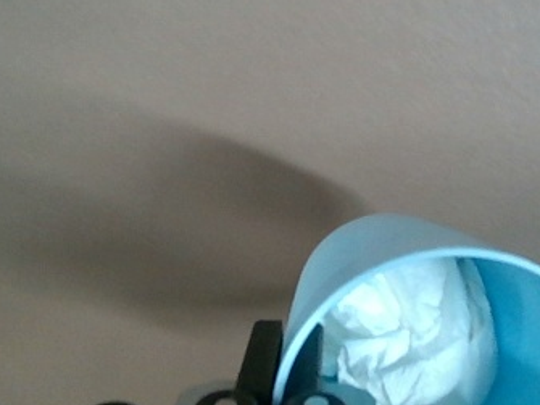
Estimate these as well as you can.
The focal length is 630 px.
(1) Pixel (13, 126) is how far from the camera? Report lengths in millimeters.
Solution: 222 millimeters
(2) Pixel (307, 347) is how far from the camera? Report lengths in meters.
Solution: 0.149 meters
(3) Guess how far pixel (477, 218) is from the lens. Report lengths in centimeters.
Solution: 24.1 centimeters
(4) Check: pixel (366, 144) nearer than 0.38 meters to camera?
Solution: yes
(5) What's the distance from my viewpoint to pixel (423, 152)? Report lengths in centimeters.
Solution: 23.2 centimeters
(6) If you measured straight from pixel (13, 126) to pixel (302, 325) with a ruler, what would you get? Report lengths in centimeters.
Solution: 14.1 centimeters
